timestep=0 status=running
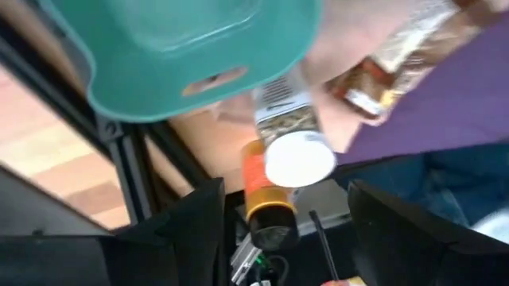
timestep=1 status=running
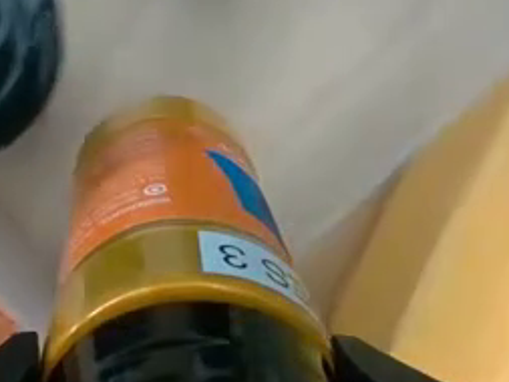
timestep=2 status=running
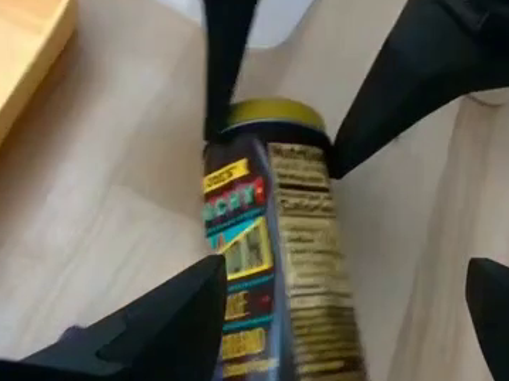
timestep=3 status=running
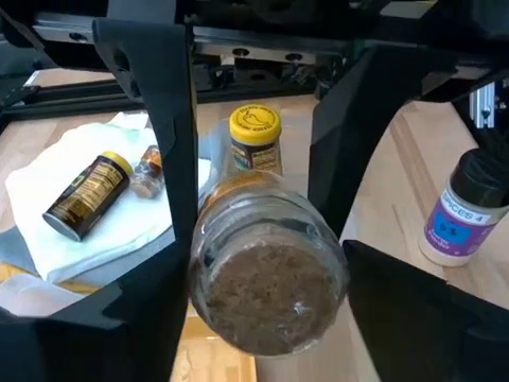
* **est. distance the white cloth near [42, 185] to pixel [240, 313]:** 45.4 centimeters
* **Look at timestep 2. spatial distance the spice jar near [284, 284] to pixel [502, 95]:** 19.0 centimeters
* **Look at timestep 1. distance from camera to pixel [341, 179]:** 24.9 centimeters
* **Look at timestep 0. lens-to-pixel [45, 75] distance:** 19.6 centimeters
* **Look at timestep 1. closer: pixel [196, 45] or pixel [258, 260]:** pixel [258, 260]
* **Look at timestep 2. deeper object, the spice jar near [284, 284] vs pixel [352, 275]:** pixel [352, 275]
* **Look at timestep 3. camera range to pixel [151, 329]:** 6.8 centimeters
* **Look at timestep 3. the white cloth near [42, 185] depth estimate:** 43.4 centimeters
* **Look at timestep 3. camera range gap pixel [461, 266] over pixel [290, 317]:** 26.1 centimeters
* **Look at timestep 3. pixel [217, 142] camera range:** 42.1 centimeters
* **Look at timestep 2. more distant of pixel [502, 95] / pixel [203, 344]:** pixel [502, 95]
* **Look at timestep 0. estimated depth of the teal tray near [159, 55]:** 20.5 centimeters
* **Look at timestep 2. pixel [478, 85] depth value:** 13.4 centimeters
